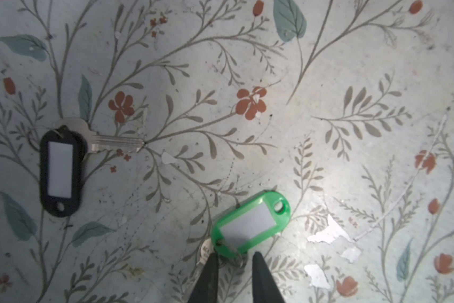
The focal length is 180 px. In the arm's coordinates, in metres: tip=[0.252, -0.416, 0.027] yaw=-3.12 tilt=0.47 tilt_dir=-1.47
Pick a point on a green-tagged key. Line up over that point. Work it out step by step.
Green-tagged key: at (251, 223)
Where the gripper would land: (233, 253)
Error right in the picture ≈ 0.010 m
Error up in the picture ≈ 0.017 m
Picture right, in the arm's axes = (cos(yaw), sin(yaw)) = (cos(-3.12), sin(-3.12)) = (-1.000, -0.022)
Picture up, in the arm's axes = (-sin(yaw), cos(yaw)) = (0.022, -1.000)
Move = error right × picture right + error up × picture up = 0.010 × (-1.000, -0.022) + 0.017 × (0.022, -1.000) = (-0.010, -0.017) m
Target = tip + move = (0.252, -0.416) + (-0.010, -0.017) = (0.242, -0.433) m
Distance to move = √((-0.010)² + (-0.017)²) = 0.01972 m
Lined up to begin with (within 0.02 m)? 0.01972 < 0.02, so yes
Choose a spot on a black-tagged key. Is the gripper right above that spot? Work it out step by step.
Black-tagged key: at (60, 169)
Where the gripper would land: (233, 253)
Error right in the picture ≈ -0.100 m
Error up in the picture ≈ 0.046 m
Picture right, in the arm's axes = (cos(yaw), sin(yaw)) = (cos(-3.12), sin(-3.12)) = (-1.000, -0.022)
Picture up, in the arm's axes = (-sin(yaw), cos(yaw)) = (0.022, -1.000)
Move = error right × picture right + error up × picture up = -0.100 × (-1.000, -0.022) + 0.046 × (0.022, -1.000) = (0.101, -0.044) m
Target = tip + move = (0.252, -0.416) + (0.101, -0.044) = (0.353, -0.460) m
Distance to move = √(0.101² + (-0.044)²) = 0.110 m
Lined up (within 0.02 m)? 0.110 ≥ 0.02, so no
